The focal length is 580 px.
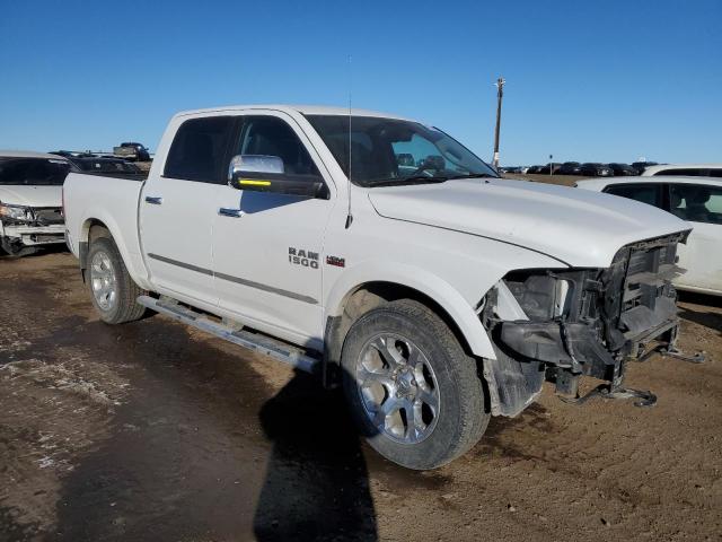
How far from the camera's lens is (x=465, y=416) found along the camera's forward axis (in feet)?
9.86

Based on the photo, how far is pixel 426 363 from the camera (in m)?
3.17

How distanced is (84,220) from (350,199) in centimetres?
361

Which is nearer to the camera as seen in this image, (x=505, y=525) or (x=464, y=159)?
(x=505, y=525)

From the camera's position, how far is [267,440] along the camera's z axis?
3686mm

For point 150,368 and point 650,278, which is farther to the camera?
point 150,368

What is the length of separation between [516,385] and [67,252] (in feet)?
34.1

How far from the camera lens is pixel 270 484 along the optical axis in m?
3.18

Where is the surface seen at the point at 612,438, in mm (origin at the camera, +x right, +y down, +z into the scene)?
(1618, 1080, 3764)

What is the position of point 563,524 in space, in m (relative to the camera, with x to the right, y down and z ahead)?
(1.00, 1.25, 2.88)

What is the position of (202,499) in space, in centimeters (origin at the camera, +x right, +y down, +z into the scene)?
(-82, 119, 303)

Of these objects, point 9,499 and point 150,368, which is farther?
point 150,368

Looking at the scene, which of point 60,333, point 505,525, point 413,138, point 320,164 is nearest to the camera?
point 505,525

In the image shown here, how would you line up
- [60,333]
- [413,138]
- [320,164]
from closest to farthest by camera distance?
[320,164] → [413,138] → [60,333]

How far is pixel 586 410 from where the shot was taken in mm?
4195

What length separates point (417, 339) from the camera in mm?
3150

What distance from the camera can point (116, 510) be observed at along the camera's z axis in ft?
9.59

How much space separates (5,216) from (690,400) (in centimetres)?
1009

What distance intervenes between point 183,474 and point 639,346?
261cm

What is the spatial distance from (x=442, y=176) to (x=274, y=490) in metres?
2.35

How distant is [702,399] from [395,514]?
282 centimetres

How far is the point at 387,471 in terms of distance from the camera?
11.0ft

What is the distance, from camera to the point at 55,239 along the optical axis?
32.7ft
